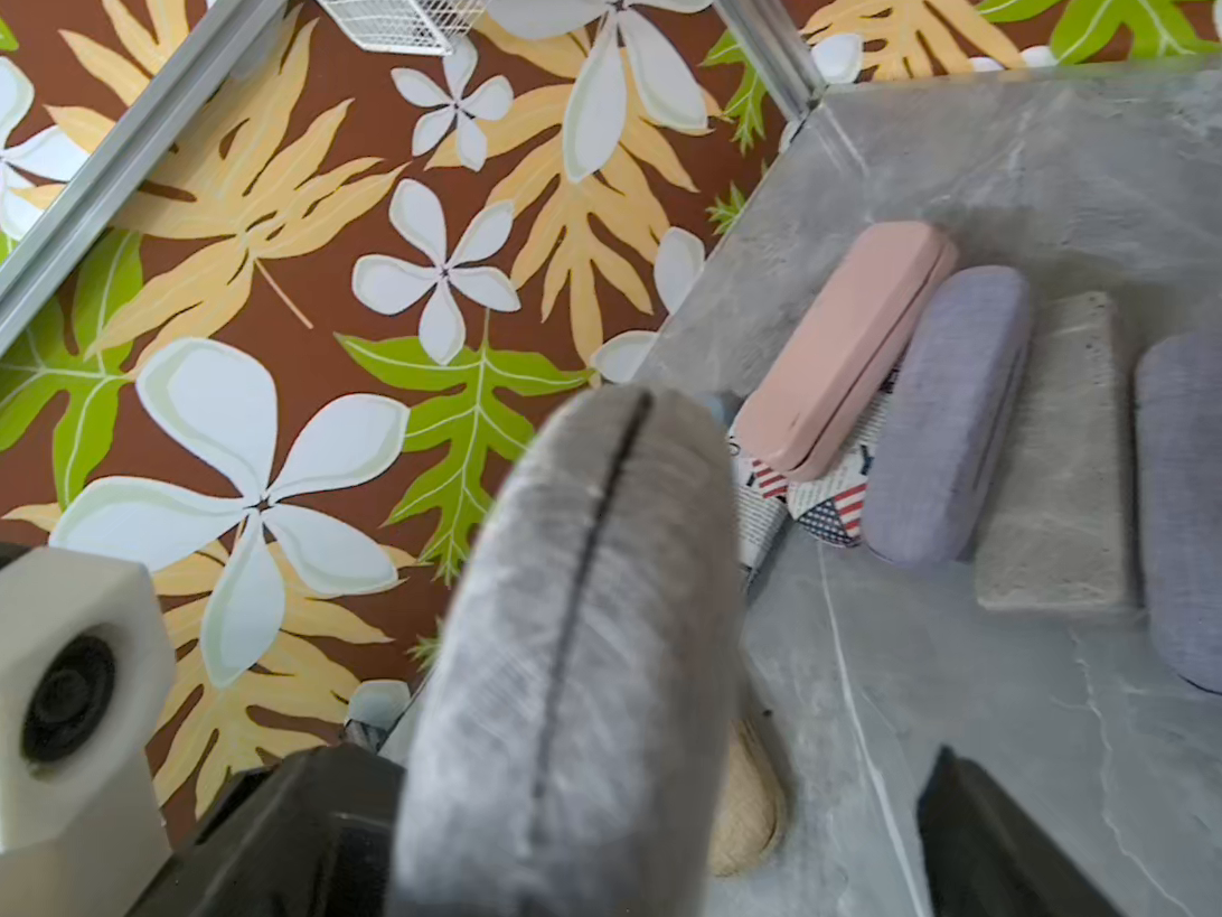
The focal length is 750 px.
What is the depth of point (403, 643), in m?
0.71
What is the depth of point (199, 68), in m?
0.50
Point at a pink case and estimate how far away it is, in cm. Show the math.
Position in the image: (832, 367)
Opposite edges: (769, 464), (922, 223)
Apparent size = sqrt((922 - 769)**2 + (464 - 223)**2) = 285 px
True size ~ 16.0 cm
Depth = focal length * true size / apparent size = 750 * 16.0 / 285 = 42.1 cm
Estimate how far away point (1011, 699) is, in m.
0.36
